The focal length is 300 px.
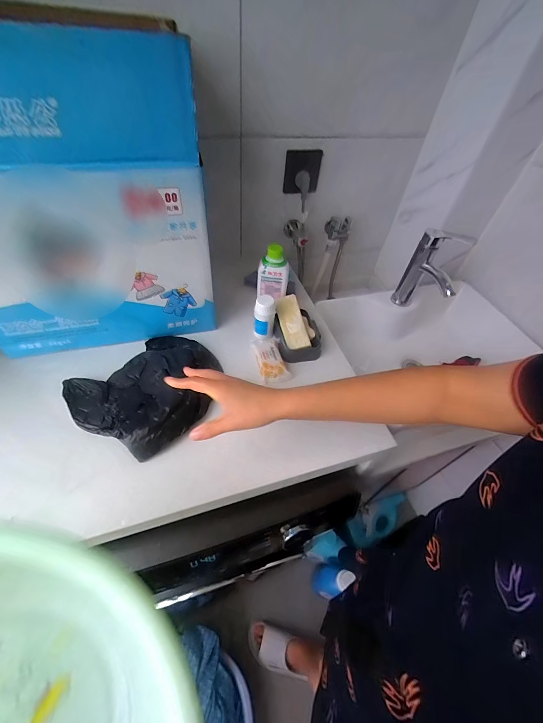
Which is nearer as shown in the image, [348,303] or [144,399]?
[144,399]

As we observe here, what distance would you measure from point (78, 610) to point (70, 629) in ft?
0.048

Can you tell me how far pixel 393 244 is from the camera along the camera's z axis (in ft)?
3.053

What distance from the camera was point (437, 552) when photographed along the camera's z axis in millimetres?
327

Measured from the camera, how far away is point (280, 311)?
2.108 ft

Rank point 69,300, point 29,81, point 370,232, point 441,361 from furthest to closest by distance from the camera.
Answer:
point 370,232
point 441,361
point 69,300
point 29,81

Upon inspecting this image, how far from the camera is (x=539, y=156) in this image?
0.594 metres

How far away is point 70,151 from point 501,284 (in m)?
0.886

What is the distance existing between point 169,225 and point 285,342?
0.942 ft

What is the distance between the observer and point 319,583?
40.34 inches

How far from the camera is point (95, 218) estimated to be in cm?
43.3

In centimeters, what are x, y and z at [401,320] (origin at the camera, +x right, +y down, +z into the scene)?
(33.6, -10.6, 78.7)

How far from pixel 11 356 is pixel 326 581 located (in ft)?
3.519

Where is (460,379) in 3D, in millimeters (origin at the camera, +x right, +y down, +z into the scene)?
(216, 20, 348)

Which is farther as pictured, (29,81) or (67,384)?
(67,384)

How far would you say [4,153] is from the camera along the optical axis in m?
0.350

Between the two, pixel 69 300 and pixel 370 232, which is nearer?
pixel 69 300

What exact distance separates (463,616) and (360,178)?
84.2cm

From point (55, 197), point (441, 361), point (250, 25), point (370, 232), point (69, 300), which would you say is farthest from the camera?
point (370, 232)

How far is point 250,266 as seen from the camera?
871mm

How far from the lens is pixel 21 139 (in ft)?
1.131

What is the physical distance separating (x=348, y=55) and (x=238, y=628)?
1441 mm

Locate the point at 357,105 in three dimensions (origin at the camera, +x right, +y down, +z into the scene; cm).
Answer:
(19.0, -56.8, 67.3)
